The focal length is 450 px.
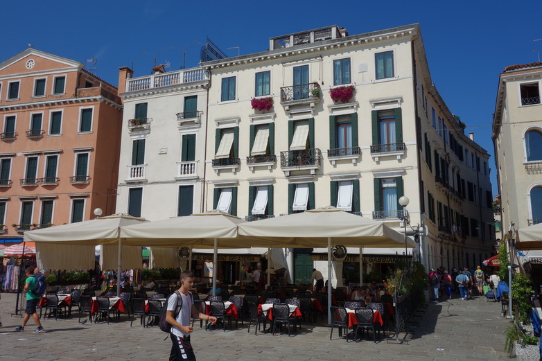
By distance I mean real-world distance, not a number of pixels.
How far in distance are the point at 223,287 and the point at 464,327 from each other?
8.48 m

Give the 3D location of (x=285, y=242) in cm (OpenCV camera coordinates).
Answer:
(49, 202, 1480)

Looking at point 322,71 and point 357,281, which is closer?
point 357,281

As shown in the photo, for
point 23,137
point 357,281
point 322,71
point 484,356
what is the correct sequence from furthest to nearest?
1. point 23,137
2. point 322,71
3. point 357,281
4. point 484,356

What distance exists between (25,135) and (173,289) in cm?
1857

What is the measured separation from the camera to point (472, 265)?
3839 centimetres

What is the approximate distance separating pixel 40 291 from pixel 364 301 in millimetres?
8038

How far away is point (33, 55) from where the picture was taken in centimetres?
3011

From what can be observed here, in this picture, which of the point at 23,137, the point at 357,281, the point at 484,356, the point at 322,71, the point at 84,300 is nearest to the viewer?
the point at 484,356

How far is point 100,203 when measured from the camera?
2758cm

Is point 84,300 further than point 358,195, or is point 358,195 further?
point 358,195

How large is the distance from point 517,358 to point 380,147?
44.9 feet

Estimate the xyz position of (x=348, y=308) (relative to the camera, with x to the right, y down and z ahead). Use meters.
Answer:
(1.85, 3.07, 10.83)

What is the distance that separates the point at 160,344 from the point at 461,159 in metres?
33.2

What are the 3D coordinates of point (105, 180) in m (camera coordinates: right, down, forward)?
(-10.26, 0.00, 28.07)

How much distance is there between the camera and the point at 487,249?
43.1m

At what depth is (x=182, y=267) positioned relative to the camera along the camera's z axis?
2316 cm

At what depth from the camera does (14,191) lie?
93.9 feet

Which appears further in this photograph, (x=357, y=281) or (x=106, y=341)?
(x=357, y=281)

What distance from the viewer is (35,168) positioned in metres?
28.5

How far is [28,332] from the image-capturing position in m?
10.9

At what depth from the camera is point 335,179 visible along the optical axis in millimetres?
21690

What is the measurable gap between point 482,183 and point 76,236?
1604 inches
